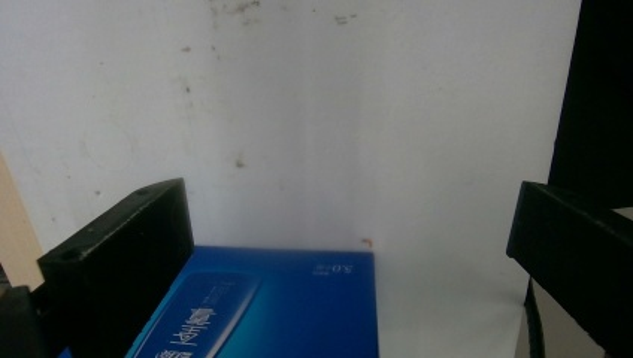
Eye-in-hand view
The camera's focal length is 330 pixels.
- Judging by depth only, is pixel (x=281, y=291) nearer to the viewer than pixel (x=506, y=328)?
= Yes.
- What's the camera's distance to pixel (x=326, y=124) in millimetres? No need to be exact.
= 267
- What's the depth of pixel (x=203, y=173) in this frame in millimetres? No need to be exact.
= 298
